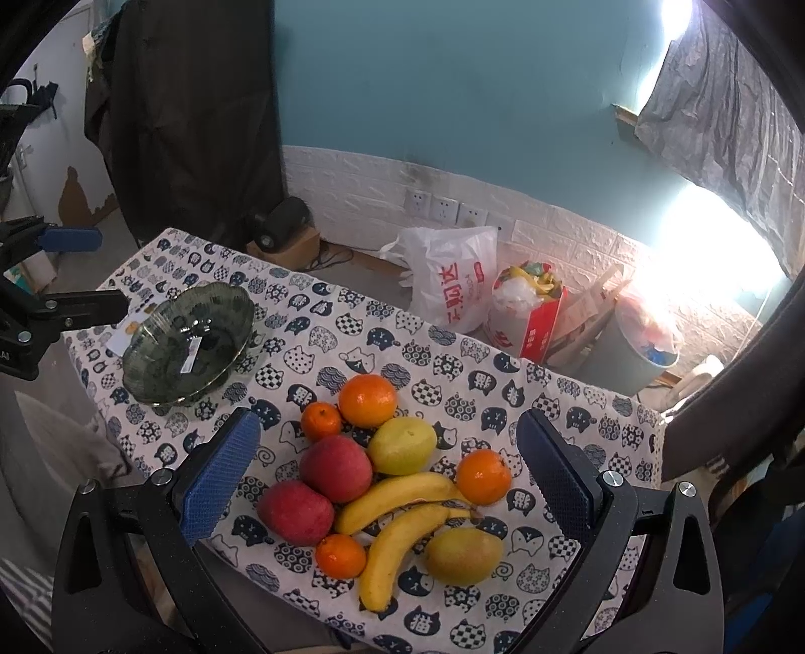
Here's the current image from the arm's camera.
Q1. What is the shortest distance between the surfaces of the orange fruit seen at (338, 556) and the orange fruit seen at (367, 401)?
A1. 5 in.

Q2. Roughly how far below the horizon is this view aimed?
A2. 51 deg.

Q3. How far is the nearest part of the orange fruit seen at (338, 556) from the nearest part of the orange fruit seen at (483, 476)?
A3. 5 in.

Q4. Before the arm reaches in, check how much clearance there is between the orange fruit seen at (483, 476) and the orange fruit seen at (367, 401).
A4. 4 in.

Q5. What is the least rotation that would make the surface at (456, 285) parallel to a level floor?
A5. 59 deg.

